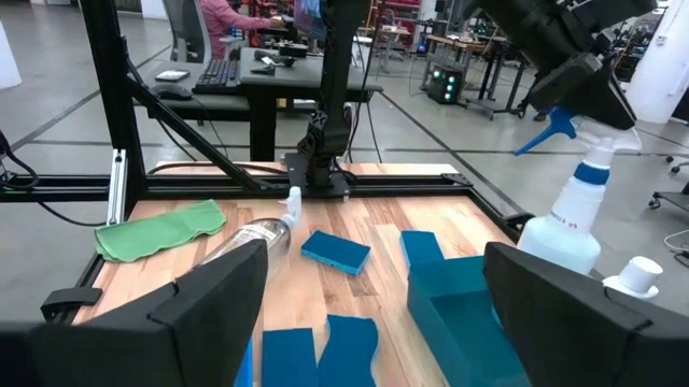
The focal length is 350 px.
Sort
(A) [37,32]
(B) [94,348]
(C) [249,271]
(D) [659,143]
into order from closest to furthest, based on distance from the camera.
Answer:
(B) [94,348] < (C) [249,271] < (D) [659,143] < (A) [37,32]

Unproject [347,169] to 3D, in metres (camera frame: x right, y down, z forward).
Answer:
(0.005, -0.062, 0.896)

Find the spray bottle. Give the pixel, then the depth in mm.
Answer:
(574, 204), 407 mm

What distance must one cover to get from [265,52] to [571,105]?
126.8 cm

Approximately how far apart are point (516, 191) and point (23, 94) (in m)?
5.013

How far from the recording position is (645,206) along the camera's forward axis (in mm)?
2981

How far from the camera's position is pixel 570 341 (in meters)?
0.071

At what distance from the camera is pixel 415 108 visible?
4.835 m

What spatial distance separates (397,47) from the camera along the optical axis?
603.3 cm

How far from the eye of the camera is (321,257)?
58.5cm

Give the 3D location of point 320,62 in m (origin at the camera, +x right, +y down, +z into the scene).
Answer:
(-0.097, -0.512, 1.371)

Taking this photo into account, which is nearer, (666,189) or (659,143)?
(666,189)

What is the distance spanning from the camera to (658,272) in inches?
13.89

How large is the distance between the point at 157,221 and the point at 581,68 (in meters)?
0.656

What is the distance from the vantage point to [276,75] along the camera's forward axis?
1.136 meters

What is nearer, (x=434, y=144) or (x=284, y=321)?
(x=284, y=321)

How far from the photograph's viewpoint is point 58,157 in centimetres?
261.7

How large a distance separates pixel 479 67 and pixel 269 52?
4971 mm
